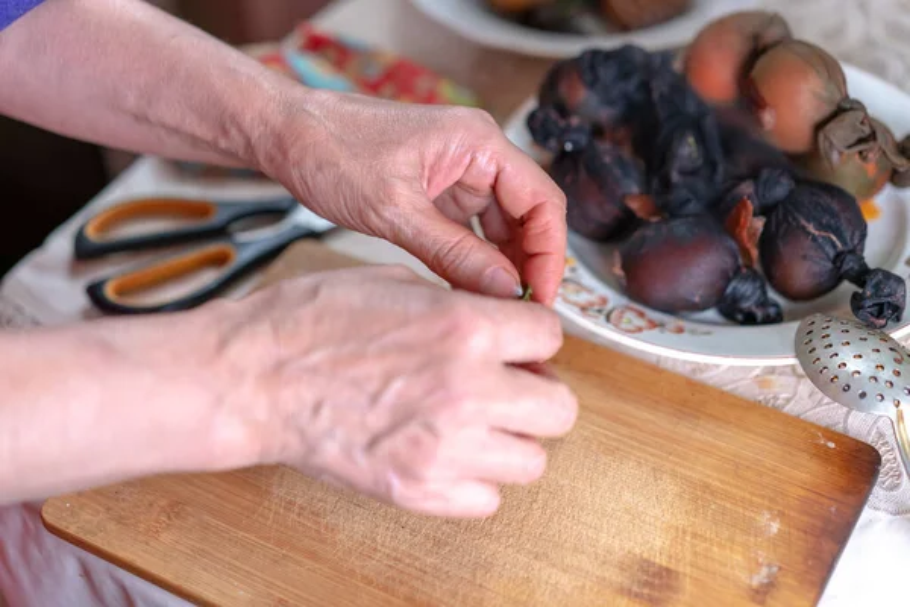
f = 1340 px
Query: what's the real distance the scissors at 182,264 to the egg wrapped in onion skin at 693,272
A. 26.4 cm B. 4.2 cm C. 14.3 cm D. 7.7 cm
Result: A.
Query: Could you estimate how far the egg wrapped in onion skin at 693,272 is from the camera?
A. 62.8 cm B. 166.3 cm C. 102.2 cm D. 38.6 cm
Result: A.
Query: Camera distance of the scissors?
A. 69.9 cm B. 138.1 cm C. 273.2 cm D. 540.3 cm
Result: A.
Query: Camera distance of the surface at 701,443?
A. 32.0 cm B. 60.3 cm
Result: B.
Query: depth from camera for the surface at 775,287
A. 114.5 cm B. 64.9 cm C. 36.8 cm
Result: B.
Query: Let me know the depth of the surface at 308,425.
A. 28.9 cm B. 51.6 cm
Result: B.
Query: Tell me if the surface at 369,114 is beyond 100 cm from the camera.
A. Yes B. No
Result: B.
